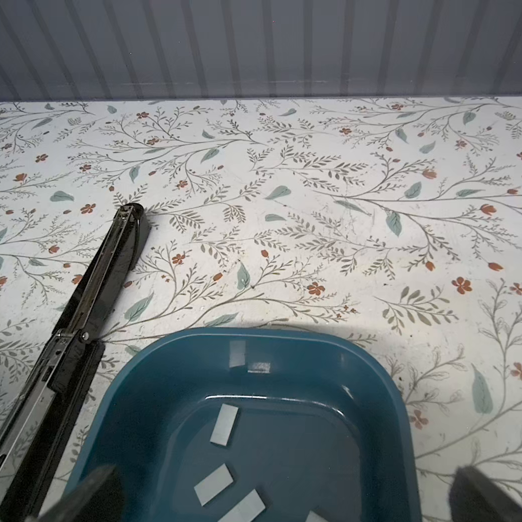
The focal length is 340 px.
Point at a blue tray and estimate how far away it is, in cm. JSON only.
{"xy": [320, 445], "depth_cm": 22.4}
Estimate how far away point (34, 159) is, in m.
0.45
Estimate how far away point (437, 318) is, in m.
0.28
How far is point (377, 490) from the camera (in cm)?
19.7
